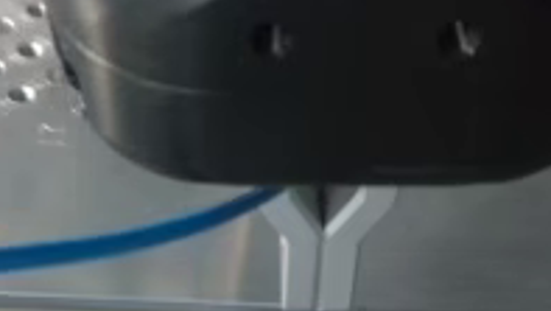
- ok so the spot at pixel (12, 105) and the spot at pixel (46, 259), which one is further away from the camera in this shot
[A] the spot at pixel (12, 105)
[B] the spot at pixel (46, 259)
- A
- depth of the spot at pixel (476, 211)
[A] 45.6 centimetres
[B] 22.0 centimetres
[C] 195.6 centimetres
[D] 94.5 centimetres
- B
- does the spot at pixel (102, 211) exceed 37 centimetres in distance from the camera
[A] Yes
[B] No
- B
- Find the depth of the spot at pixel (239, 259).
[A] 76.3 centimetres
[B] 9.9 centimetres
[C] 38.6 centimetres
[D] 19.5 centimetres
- D
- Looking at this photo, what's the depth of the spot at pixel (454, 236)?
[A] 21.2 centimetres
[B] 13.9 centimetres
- A
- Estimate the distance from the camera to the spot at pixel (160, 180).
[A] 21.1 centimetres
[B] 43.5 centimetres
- A
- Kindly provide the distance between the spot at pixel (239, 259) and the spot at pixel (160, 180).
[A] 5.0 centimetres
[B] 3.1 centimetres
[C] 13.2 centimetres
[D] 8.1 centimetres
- B
